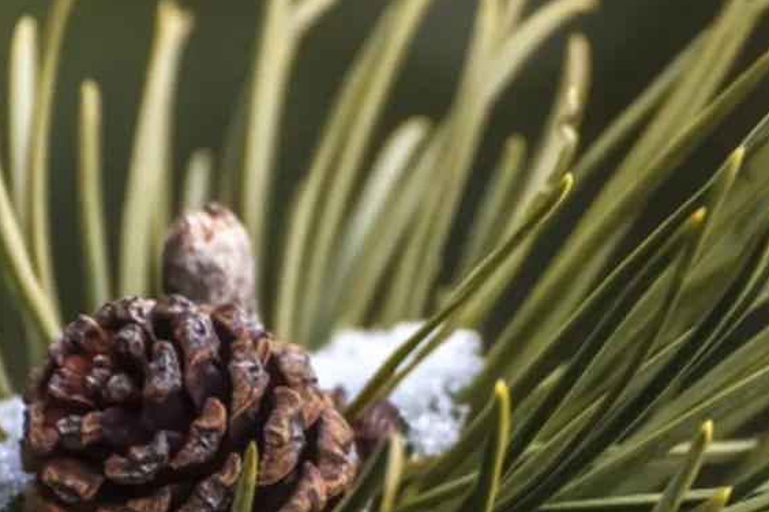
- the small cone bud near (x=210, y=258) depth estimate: 245 mm
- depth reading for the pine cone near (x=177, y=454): 216 mm
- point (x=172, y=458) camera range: 217 mm
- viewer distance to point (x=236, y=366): 218 mm
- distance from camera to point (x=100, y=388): 220 mm
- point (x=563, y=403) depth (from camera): 210 mm
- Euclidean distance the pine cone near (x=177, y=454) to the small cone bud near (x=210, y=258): 35 mm
